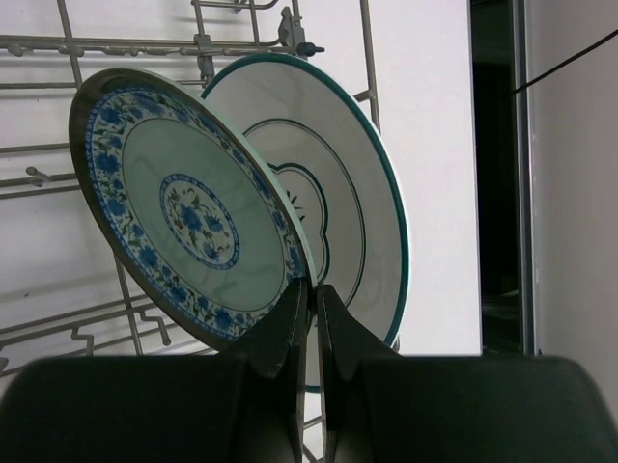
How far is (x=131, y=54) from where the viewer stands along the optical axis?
26.9 cm

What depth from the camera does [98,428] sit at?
0.099 feet

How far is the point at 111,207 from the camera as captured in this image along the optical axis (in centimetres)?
21.7

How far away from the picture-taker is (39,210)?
10.97 inches

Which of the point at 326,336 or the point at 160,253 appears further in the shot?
the point at 160,253

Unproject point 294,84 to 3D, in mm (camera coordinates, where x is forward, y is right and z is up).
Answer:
(193, -11, 78)

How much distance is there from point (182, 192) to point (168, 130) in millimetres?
31

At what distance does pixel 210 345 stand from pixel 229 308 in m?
0.03

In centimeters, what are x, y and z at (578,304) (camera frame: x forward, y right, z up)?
(61.1, 42.7, -11.1)

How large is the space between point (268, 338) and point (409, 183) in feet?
1.25

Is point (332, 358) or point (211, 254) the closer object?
point (332, 358)

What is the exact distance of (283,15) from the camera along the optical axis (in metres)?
0.28

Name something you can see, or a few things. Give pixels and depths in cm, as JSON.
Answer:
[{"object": "blue-flowered plate", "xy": [183, 212], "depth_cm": 19.3}, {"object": "white plate", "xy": [343, 212], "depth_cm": 20.4}]

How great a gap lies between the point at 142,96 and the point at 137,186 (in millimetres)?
55

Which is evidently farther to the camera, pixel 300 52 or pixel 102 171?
pixel 300 52

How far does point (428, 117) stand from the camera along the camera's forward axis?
0.45m

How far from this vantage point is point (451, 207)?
1.556 ft

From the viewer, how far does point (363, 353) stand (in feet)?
0.26
